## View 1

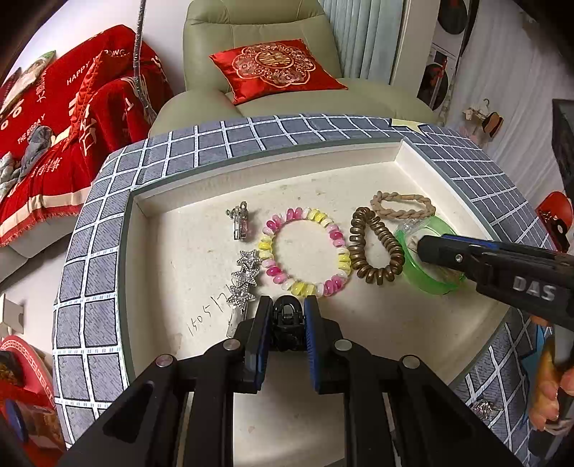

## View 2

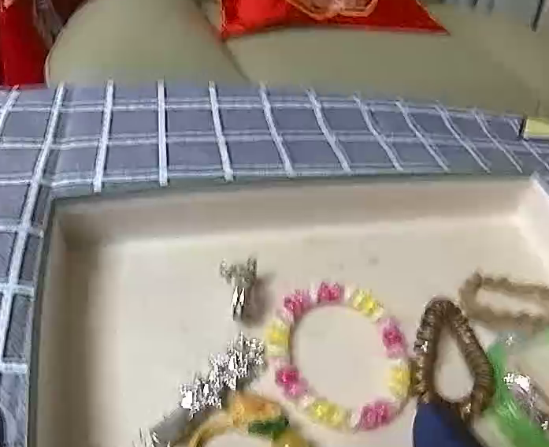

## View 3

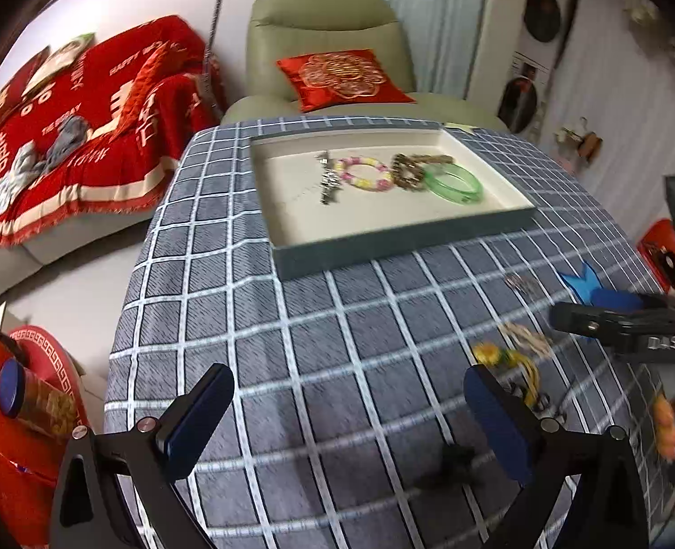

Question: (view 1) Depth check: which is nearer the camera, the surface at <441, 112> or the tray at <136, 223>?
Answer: The tray at <136, 223> is nearer the lens.

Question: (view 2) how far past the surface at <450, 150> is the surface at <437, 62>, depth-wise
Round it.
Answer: The surface at <437, 62> is 14 in farther back.

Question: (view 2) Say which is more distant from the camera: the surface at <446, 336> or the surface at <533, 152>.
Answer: The surface at <533, 152> is the more distant one.

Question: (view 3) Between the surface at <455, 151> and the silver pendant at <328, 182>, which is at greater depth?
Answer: The surface at <455, 151> is further.

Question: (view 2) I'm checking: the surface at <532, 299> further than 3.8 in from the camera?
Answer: Yes

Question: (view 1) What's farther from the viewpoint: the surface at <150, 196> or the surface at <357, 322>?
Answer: The surface at <150, 196> lies farther out.

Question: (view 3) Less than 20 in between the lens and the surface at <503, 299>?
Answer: Yes

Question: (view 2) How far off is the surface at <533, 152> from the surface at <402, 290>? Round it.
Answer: The distance is about 10 in.

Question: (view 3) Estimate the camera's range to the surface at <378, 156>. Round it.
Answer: 14 in, roughly.

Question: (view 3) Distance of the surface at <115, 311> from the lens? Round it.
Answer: 31 in or so.

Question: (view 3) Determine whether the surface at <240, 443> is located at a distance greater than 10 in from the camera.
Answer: No

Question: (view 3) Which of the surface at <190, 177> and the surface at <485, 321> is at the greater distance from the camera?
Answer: The surface at <190, 177> is farther.

